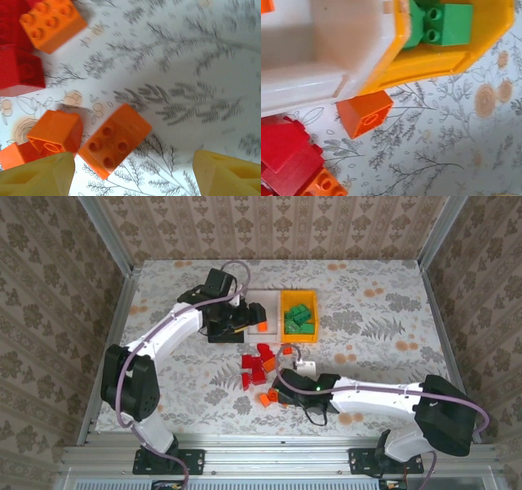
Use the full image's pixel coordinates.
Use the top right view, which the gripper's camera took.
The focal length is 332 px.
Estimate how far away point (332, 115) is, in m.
0.256
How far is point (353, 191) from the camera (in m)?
0.276
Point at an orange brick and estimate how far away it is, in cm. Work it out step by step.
Position in the image: (364, 113)
Opposite edges: (341, 123), (391, 98)
Size in the image = sqrt((391 - 341)^2 + (123 - 98)^2) = 56 px
Actual size ≈ 4.3 cm
Depth = focal length * actual size / size in the image = 332 * 4.3 / 56 = 25.5 cm
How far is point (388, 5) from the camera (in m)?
0.178
